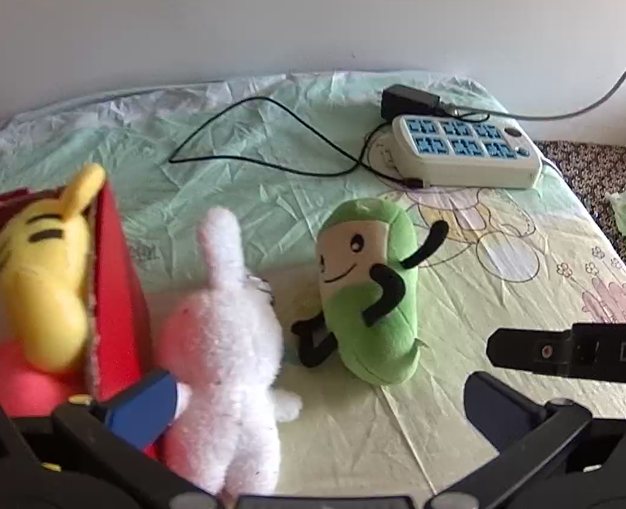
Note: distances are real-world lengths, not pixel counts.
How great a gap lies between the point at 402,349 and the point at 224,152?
30.6cm

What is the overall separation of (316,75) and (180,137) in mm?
208

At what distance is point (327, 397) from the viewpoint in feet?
0.94

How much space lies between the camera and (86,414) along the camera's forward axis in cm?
8.5

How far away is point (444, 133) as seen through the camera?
46.6 centimetres

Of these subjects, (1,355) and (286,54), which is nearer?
(1,355)

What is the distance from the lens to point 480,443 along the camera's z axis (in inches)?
10.43

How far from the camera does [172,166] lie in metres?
0.46

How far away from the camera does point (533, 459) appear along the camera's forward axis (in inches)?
2.64

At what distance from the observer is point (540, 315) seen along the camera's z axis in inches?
13.42

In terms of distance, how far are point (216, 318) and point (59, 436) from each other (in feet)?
0.52

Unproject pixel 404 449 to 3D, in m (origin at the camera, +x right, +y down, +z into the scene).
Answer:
(0.058, 0.125, 0.263)

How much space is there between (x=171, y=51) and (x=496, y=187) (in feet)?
1.49

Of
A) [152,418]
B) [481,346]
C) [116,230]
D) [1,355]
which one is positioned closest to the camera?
[152,418]

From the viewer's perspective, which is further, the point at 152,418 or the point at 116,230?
the point at 116,230

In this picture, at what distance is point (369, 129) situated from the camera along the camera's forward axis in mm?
520

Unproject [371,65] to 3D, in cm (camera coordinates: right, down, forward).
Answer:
(8.5, -28.2, 62.1)

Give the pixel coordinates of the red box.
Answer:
[121, 287]
